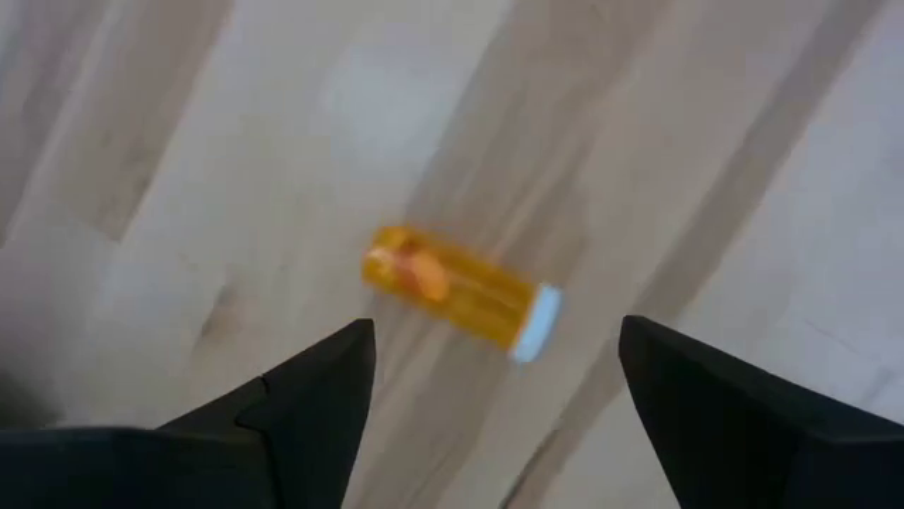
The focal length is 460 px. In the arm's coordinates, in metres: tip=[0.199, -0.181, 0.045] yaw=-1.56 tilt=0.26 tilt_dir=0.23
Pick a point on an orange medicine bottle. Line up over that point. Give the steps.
Orange medicine bottle: pixel (459, 290)
Going straight down, the gripper lands at: (495, 303)
Error right in the image: about -0.012 m
Error up in the image: about 0.004 m
Image right, in the arm's axes = (cos(yaw), sin(yaw)) = (cos(-1.56), sin(-1.56)) = (0.011, -1.000)
Image up, in the arm's axes = (-sin(yaw), cos(yaw)) = (1.000, 0.011)
Move = error right * image right + error up * image up = -0.012 * (0.011, -1.000) + 0.004 * (1.000, 0.011) = (0.004, 0.012) m
Target = tip + move = (0.199, -0.181) + (0.004, 0.012) = (0.203, -0.169) m
Distance to move = sqrt(0.004^2 + 0.012^2) = 0.013 m
Already lined up (within 0.02 m)? 0.013 < 0.02, so yes
